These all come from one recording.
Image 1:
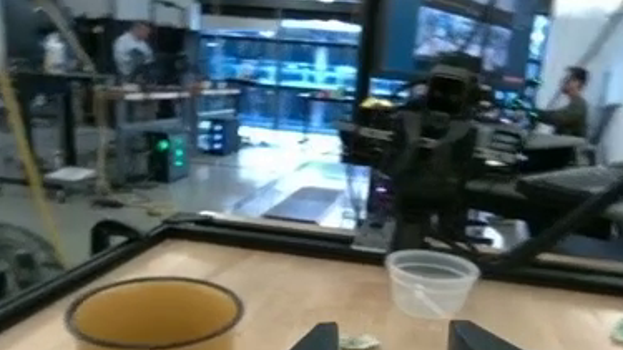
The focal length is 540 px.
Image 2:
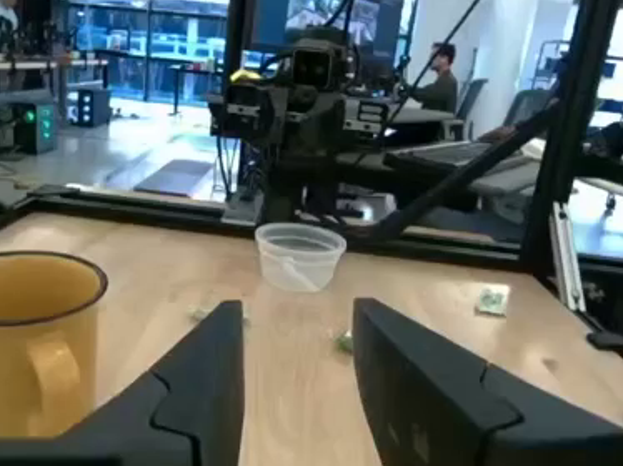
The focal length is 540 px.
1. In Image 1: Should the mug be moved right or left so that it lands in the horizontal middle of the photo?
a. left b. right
b
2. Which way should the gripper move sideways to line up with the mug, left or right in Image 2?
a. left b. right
a
